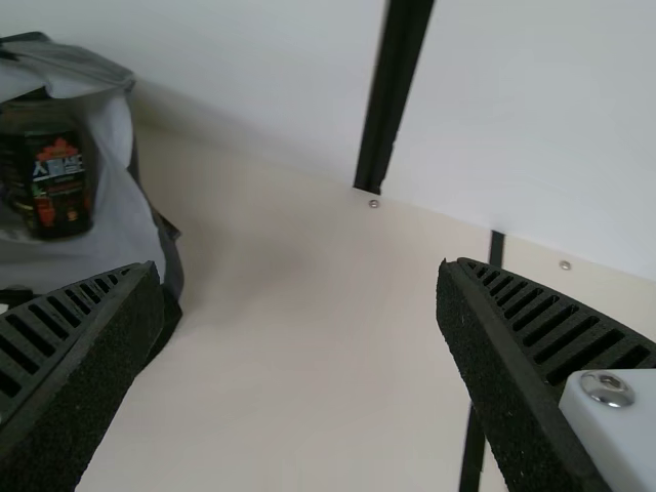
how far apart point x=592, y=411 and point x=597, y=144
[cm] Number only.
43.1
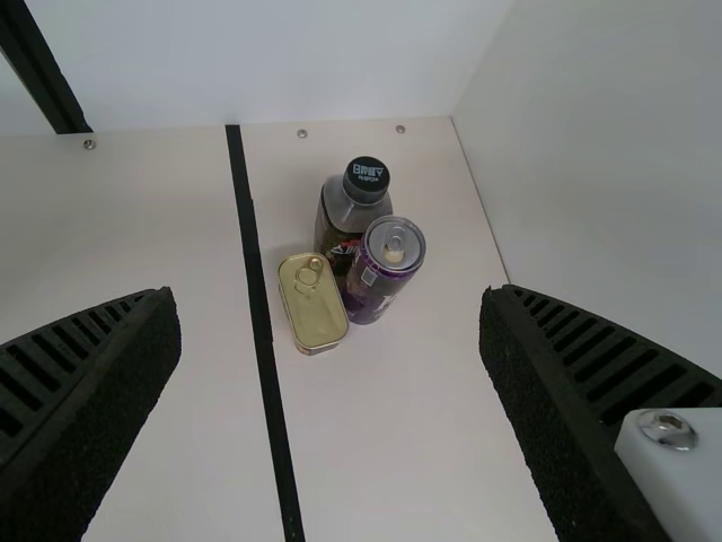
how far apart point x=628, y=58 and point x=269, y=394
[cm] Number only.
45.0
